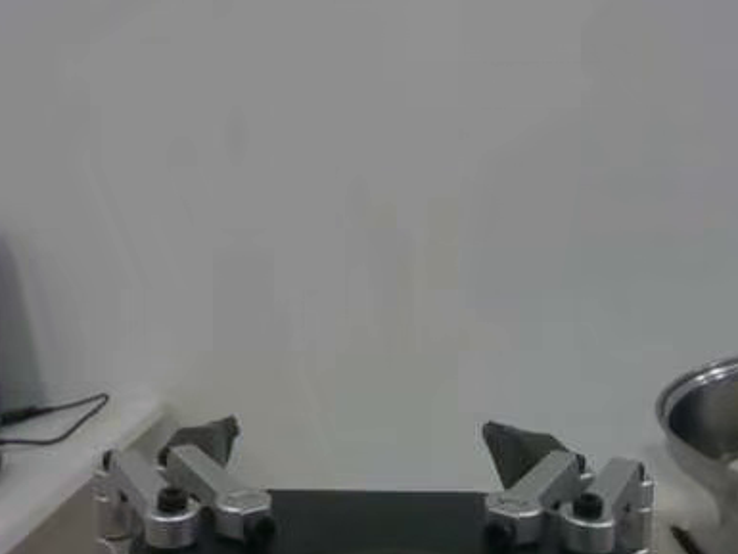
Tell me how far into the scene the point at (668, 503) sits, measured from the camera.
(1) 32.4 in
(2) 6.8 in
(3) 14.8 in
3
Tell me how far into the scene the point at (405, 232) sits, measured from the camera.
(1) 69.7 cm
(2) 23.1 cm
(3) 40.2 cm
1
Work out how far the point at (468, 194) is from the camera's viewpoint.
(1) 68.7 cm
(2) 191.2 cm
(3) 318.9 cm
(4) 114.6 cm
1
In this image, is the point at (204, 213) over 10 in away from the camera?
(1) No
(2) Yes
2
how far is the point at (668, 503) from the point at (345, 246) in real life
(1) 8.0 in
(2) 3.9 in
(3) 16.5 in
3
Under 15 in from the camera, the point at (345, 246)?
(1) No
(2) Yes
1
